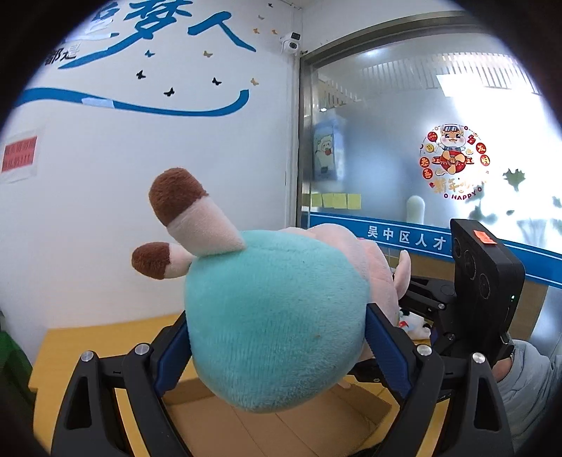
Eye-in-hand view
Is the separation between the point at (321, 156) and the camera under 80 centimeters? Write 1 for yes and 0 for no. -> 0
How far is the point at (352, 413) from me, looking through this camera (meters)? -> Somewhere near 0.379 meters.
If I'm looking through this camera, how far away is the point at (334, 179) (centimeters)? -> I'd estimate 99.3 centimeters.
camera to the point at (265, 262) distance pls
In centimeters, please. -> Estimated at 9.1 centimeters.
